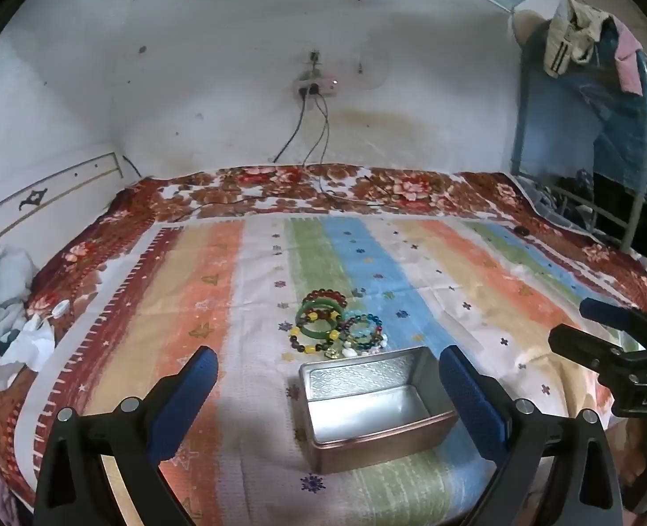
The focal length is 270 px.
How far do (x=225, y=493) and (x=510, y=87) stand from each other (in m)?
1.92

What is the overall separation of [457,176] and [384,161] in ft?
1.20

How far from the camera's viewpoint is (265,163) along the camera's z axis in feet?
3.81

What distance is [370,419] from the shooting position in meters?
0.26

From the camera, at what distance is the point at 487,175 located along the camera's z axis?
3.846 ft

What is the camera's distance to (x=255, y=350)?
348 millimetres

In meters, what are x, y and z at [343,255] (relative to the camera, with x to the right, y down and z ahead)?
(0.044, -0.018, 0.613)

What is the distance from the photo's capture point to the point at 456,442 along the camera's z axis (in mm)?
222

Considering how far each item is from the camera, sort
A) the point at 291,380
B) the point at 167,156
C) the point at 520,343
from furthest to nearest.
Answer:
the point at 167,156
the point at 520,343
the point at 291,380

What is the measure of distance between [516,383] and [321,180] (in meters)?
1.00

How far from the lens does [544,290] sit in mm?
492

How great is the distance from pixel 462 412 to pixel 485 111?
1.60 metres

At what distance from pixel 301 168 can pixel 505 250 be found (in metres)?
0.88

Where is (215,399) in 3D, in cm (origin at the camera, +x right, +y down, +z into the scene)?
(-12.4, 15.4, 26.6)

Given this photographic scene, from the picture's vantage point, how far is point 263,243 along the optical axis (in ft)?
2.14

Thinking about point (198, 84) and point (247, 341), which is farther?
point (198, 84)

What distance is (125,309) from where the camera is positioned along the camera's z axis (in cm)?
39.5

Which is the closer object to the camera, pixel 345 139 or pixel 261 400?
pixel 261 400

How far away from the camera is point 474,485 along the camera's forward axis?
0.18 metres

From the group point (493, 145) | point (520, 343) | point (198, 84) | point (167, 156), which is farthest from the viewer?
point (493, 145)

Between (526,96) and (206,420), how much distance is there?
1901mm

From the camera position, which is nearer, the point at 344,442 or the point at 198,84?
the point at 344,442

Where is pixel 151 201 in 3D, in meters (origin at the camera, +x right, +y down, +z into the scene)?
(-0.665, -0.245, 0.883)
